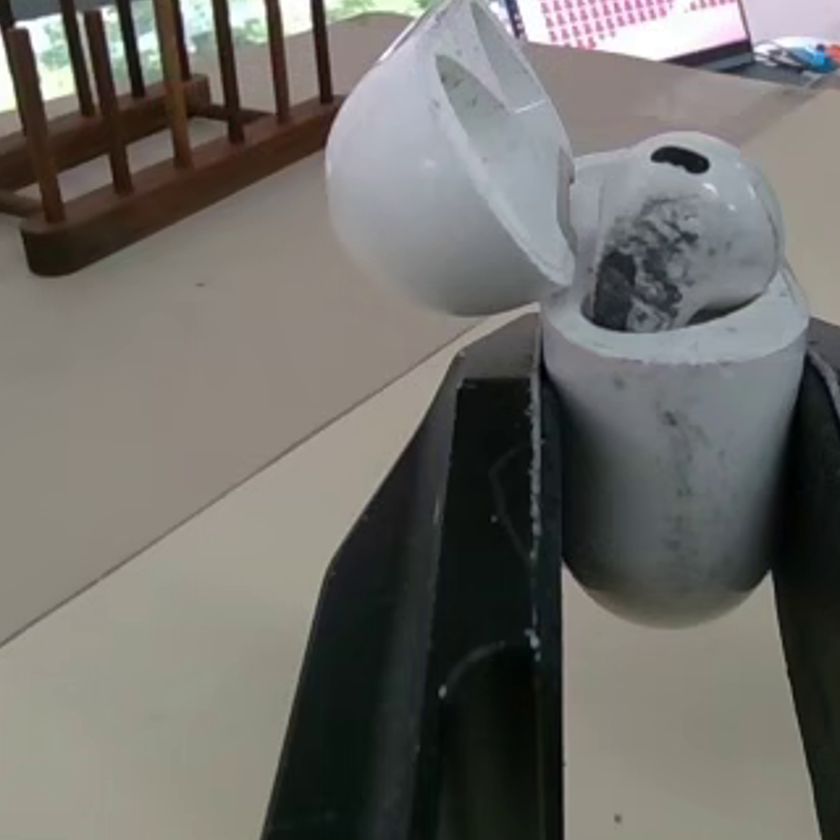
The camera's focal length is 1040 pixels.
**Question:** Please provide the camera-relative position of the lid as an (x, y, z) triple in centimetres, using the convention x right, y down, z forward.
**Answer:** (-0.8, -0.9, 6.6)

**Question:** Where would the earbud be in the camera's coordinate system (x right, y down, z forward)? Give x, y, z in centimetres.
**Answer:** (0.9, -0.5, 7.7)

